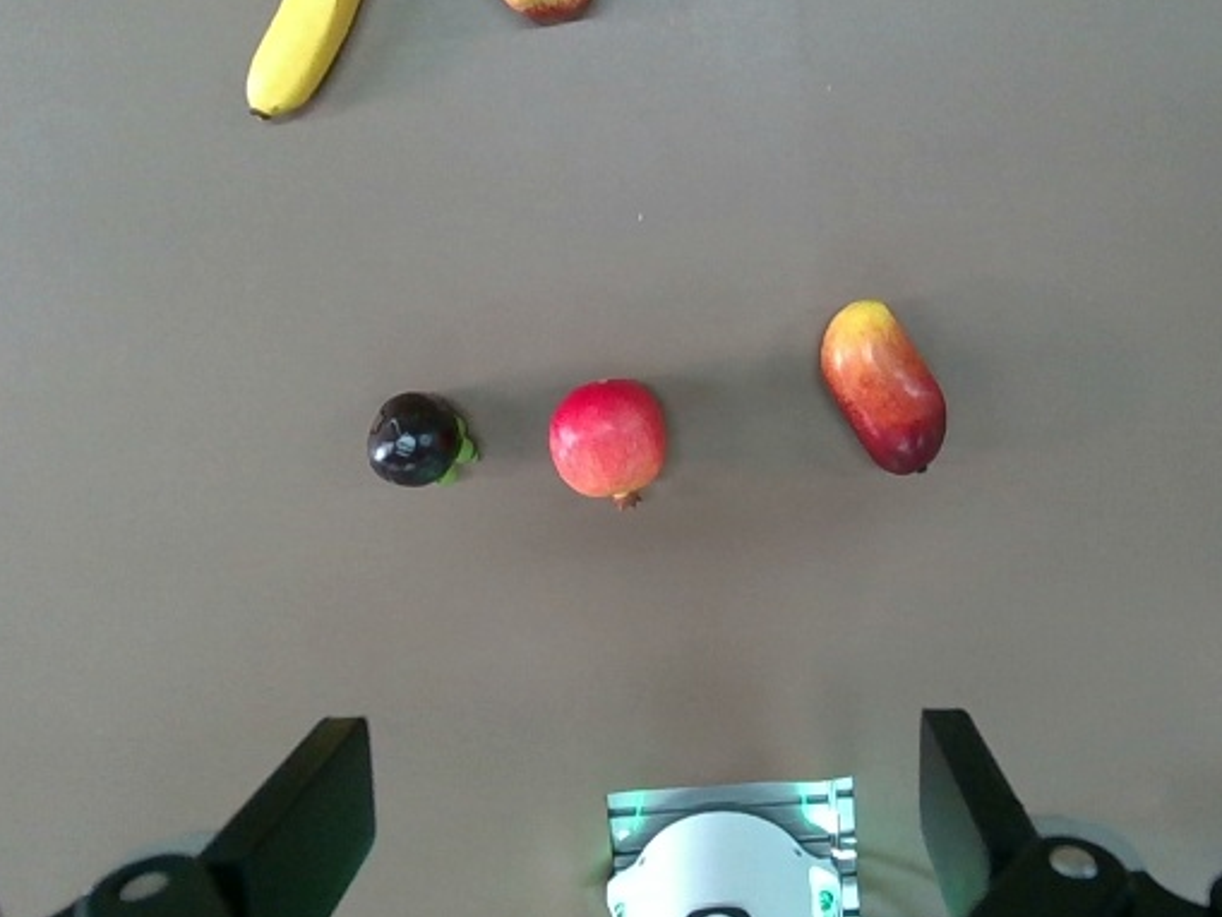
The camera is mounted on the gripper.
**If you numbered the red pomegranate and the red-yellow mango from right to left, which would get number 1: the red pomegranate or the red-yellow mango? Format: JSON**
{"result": "the red-yellow mango"}

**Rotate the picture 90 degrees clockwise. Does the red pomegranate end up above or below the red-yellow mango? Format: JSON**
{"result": "above"}

